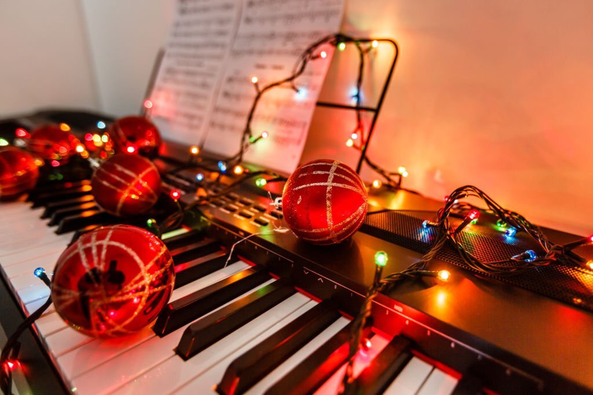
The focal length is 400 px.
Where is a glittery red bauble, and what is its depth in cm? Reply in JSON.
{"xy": [113, 280], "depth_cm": 20.3}
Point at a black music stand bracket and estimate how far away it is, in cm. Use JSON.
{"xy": [379, 100], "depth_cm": 36.1}
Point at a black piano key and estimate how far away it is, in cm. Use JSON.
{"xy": [275, 349], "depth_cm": 20.5}
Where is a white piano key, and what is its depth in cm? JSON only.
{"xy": [131, 363], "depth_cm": 20.5}
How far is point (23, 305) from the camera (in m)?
0.247
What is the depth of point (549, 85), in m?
0.292
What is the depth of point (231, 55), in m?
0.471
